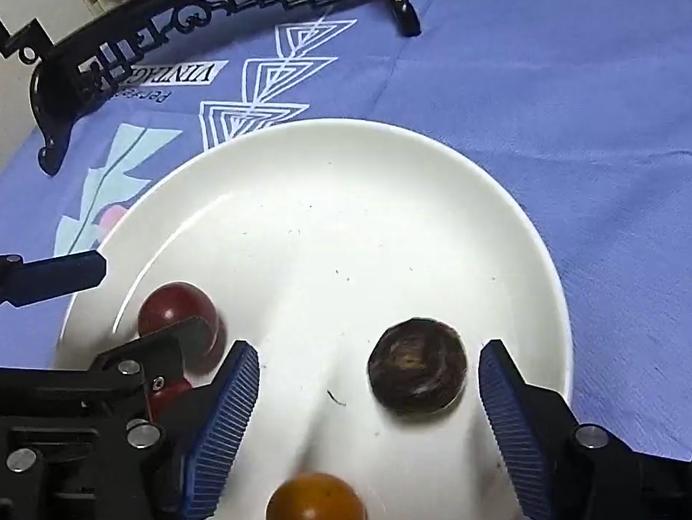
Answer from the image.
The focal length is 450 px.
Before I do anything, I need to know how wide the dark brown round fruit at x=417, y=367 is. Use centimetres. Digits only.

3.9

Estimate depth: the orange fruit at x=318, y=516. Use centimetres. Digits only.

13.1

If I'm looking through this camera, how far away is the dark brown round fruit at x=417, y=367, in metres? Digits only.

0.164

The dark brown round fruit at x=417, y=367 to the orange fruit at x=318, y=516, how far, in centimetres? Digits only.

6.7

